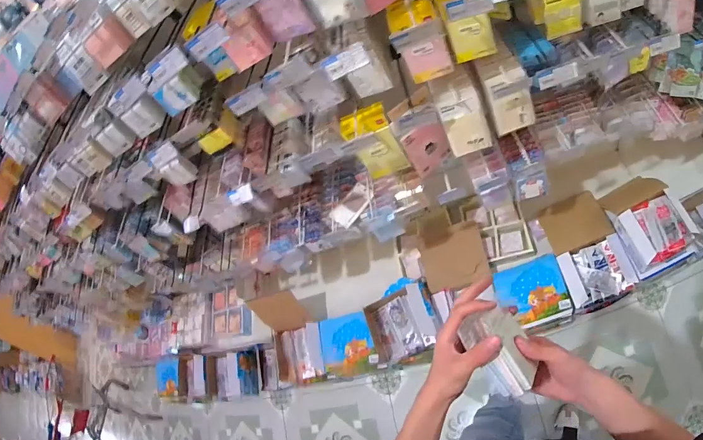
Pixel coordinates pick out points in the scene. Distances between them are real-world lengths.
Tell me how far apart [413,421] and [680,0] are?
36.01 inches

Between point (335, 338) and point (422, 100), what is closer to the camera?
point (422, 100)

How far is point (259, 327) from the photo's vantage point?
5.696 feet

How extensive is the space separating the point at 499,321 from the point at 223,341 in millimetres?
1681

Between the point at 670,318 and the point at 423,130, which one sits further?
the point at 670,318

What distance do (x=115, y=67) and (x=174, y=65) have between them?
0.284 metres

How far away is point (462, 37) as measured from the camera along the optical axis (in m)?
0.656

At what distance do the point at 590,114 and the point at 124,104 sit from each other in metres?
1.208

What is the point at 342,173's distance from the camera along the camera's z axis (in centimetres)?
124.6

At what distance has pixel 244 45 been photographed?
25.53 inches

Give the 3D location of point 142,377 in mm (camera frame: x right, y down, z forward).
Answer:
(-1497, 1063, 2208)

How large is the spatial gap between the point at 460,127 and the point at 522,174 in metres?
0.304

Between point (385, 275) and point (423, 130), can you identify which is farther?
point (385, 275)

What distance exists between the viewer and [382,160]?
38.20 inches

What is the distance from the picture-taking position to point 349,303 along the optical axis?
5.451 ft

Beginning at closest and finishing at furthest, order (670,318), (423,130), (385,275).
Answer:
(423,130) < (670,318) < (385,275)

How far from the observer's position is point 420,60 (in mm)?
695

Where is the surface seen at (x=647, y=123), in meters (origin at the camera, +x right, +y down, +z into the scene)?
(0.868, -0.286, 0.876)

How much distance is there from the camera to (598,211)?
1178 mm

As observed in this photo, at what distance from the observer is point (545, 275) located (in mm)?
1221

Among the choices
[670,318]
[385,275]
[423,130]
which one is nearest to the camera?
[423,130]

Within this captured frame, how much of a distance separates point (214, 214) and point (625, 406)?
1.152 meters

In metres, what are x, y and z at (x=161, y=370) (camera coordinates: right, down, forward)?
(-1.219, 0.907, 2.041)
